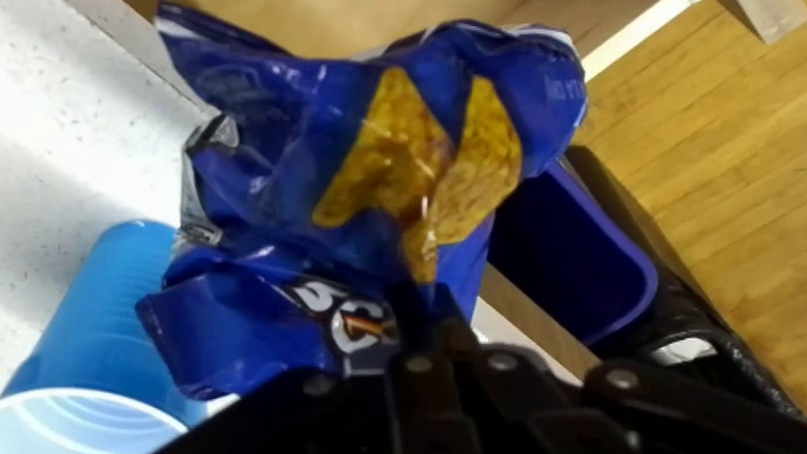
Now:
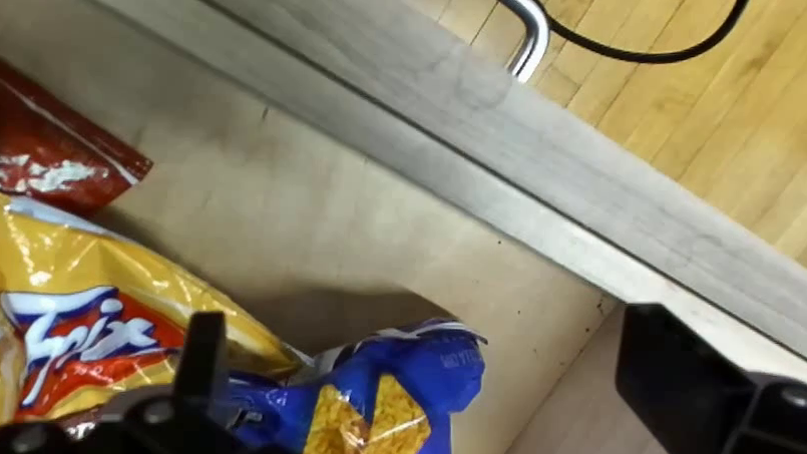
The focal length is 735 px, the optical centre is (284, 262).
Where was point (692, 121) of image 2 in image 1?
out of view
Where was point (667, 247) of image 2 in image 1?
out of view
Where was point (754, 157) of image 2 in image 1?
out of view
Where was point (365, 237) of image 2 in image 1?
out of view
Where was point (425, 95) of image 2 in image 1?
out of view
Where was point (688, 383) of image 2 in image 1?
on the gripper
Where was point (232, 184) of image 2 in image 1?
out of view
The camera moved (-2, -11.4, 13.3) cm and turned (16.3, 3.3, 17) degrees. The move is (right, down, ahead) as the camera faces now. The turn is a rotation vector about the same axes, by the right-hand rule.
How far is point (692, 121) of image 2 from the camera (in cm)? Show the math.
In image 1: out of view, so can't triangulate
Depth by eye ≈ 105.2 cm
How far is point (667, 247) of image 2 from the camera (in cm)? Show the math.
In image 1: out of view, so can't triangulate
Depth by eye ≈ 18.8 cm
